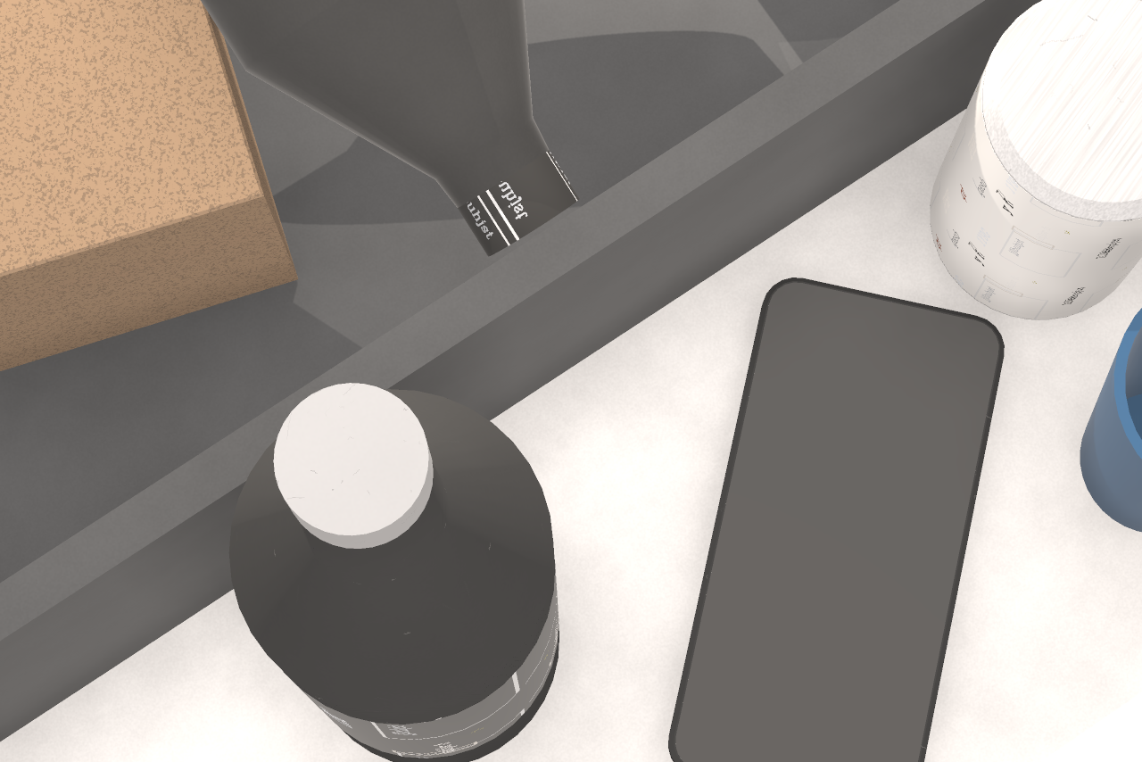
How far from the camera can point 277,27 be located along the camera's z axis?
2.366 ft

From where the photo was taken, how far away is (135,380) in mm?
840

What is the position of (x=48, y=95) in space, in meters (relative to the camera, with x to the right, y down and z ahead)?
(-0.144, -0.079, 0.760)

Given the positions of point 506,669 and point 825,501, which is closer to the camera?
point 506,669

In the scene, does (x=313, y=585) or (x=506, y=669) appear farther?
(x=506, y=669)

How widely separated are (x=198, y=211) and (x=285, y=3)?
6.9 centimetres

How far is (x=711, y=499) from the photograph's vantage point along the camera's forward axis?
32.85 inches

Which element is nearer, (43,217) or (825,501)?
(43,217)

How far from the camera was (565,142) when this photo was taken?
0.855 meters

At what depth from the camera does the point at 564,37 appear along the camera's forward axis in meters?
0.862

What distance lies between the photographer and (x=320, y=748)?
81.9 centimetres

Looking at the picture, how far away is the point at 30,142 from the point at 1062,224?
0.926ft

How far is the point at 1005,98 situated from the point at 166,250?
0.237 metres

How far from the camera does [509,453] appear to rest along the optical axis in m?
0.642

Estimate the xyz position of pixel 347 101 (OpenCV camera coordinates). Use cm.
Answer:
(-6.0, -7.5, 73.6)

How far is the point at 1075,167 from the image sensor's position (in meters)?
0.729

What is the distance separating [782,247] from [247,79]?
175 mm
